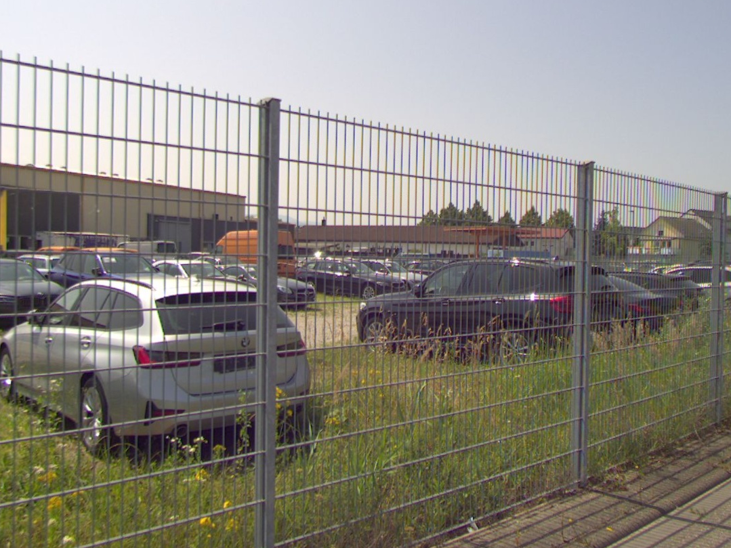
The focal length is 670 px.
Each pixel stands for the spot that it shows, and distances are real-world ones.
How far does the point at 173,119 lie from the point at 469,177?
1679mm

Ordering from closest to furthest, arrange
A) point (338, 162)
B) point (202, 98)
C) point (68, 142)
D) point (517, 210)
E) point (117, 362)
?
point (68, 142), point (202, 98), point (338, 162), point (517, 210), point (117, 362)

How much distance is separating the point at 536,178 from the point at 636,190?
1108 mm

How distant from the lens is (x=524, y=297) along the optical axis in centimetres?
400

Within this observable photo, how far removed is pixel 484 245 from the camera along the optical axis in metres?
3.84

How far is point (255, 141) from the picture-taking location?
278 cm

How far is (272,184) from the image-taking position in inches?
109

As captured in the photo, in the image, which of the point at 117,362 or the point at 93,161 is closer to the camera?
the point at 93,161

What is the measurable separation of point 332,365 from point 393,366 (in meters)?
1.03

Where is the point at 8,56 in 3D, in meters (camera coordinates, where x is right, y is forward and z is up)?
(-1.15, 2.11, 0.67)

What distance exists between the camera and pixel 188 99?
8.29 ft

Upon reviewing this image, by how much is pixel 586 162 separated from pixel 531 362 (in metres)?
3.02

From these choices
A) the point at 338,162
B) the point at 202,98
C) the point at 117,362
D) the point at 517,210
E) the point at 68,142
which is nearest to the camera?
the point at 68,142

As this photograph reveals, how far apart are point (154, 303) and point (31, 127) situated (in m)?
0.72

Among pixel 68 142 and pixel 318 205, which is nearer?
pixel 68 142

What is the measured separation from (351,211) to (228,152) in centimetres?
69

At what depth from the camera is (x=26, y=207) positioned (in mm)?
2197

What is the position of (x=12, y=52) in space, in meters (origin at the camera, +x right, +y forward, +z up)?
(-1.14, 2.12, 0.69)

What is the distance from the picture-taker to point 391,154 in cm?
326

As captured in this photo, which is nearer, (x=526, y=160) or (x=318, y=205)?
(x=318, y=205)

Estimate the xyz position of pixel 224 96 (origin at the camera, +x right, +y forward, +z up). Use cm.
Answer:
(-56, 266, 68)

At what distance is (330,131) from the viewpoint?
3.06 m

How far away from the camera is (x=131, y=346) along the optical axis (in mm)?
5289
